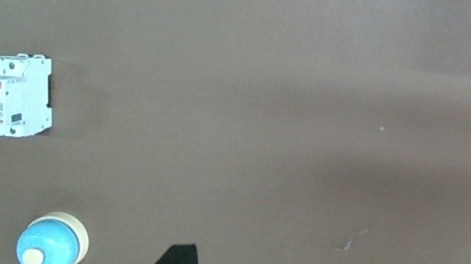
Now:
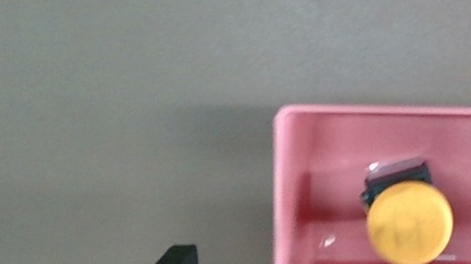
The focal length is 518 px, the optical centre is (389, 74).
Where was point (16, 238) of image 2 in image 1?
[326, 33]
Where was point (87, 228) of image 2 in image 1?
[367, 30]
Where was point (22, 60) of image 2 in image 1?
out of view
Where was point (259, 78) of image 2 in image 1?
out of view
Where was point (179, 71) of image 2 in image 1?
out of view
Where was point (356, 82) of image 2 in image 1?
out of view
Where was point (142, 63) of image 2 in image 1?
out of view
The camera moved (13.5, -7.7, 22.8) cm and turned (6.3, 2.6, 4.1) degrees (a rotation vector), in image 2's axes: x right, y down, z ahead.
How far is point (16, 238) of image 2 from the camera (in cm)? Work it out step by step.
In image 1: (326, 33)
Lens distortion: small
With the camera's turn undone = (326, 33) rotated by (-6.3, -2.6, -4.1) degrees = (301, 95)
Disparity in x = 301 - 16 = 285 px
Pixels from centre = 301 - 389 = -88 px
Depth = (focal length · move right - pixels from centre · move ahead) / disparity = (518 · 13.5 - (-88) · 22.8) / 285 = (6993 - (-2006.4)) / 285 = 8999.4 / 285 = 31.6 cm
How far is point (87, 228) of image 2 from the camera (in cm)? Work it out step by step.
In image 1: (367, 30)
Lens distortion: small
With the camera's turn undone = (367, 30) rotated by (-6.3, -2.6, -4.1) degrees = (342, 90)
Disparity in x = 342 - 87 = 255 px
Pixels from centre = 342 - 389 = -47 px
Depth = (focal length · move right - pixels from centre · move ahead) / disparity = (518 · 13.5 - (-47) · 22.8) / 255 = (6993 - (-1071.6)) / 255 = 8064.6 / 255 = 31.6 cm
